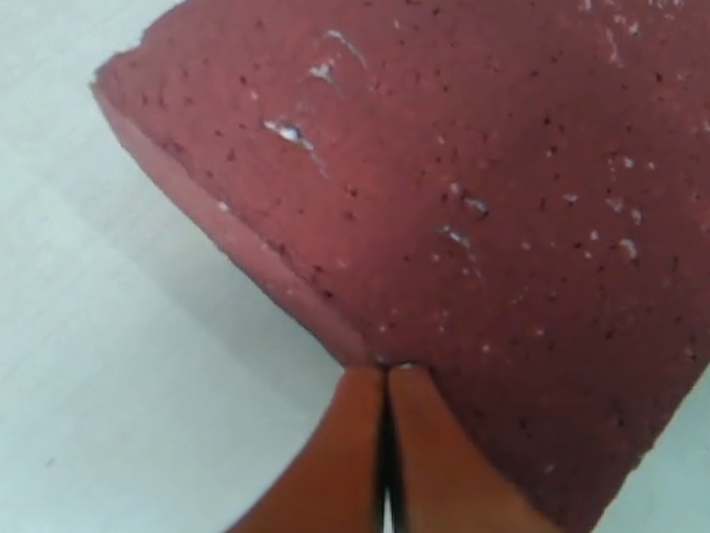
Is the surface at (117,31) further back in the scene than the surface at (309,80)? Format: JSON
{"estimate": true}
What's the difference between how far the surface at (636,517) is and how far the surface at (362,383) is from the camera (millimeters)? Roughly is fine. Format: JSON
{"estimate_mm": 67}
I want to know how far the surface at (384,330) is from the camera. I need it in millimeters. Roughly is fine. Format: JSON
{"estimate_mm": 114}
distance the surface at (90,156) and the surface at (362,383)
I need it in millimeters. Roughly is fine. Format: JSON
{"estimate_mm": 91}
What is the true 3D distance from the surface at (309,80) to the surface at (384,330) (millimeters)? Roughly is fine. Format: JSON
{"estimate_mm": 47}
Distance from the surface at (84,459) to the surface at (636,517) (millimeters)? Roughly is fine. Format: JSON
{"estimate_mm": 135}
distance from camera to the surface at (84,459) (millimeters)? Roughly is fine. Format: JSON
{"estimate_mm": 149}
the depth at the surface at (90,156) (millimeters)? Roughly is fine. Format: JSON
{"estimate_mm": 156}
